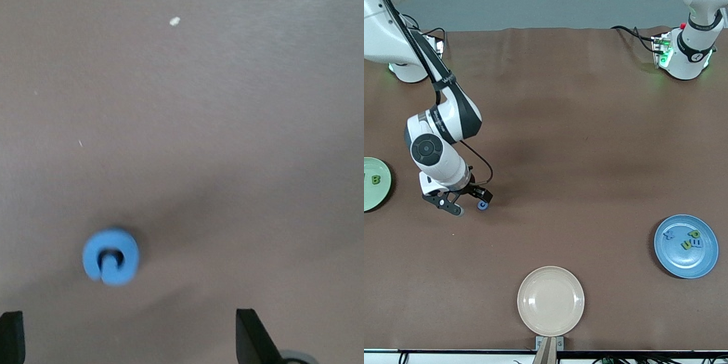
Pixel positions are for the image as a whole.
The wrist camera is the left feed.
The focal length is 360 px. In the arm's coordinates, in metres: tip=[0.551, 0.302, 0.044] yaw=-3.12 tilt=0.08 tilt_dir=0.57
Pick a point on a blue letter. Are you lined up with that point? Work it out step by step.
Blue letter: at (110, 255)
Going straight down, the gripper lands at: (140, 272)
Gap right in the picture ≈ -0.016 m
Gap up in the picture ≈ 0.014 m
Picture right, in the arm's axes = (cos(yaw), sin(yaw)) = (cos(-3.12), sin(-3.12)) = (-1.000, -0.022)
Picture up, in the arm's axes = (-sin(yaw), cos(yaw)) = (0.022, -1.000)
Move = gap right × picture right + gap up × picture up = -0.016 × (-1.000, -0.022) + 0.014 × (0.022, -1.000) = (0.016, -0.014) m
New position = tip + move = (0.551, 0.302) + (0.016, -0.014) = (0.567, 0.288) m
Length of the move = √(0.016² + (-0.014)²) = 0.021 m
Lined up (within 0.02 m)? 0.021 ≥ 0.02, so no
